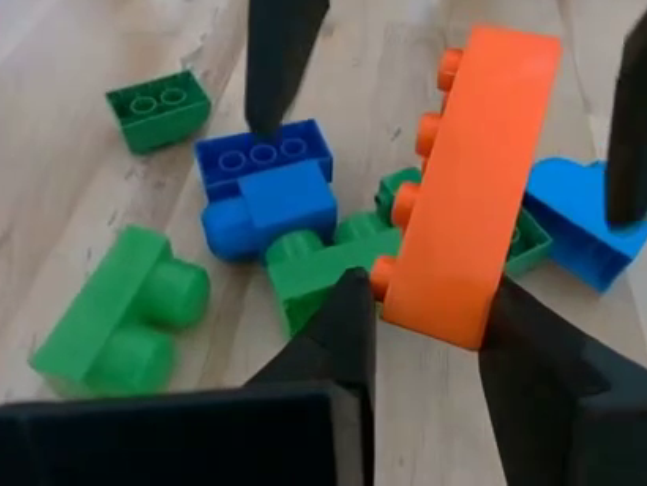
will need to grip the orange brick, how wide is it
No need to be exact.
20 millimeters
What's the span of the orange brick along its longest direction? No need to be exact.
63 millimeters
